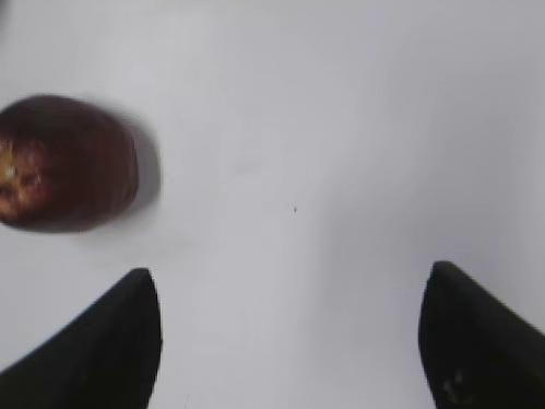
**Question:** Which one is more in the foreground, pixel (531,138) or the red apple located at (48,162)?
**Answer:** It looks like the red apple located at (48,162) is nearer.

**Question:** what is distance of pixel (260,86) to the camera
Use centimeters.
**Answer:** Roughly 30.4 centimeters.

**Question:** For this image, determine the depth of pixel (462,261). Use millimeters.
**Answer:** About 311 millimeters from the camera.

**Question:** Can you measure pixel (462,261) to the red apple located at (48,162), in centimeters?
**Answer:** roughly 22.8 centimeters

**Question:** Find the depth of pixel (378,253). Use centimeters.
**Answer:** Roughly 31.3 centimeters.

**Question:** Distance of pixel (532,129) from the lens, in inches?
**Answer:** It's roughly 11.7 inches from the lens.

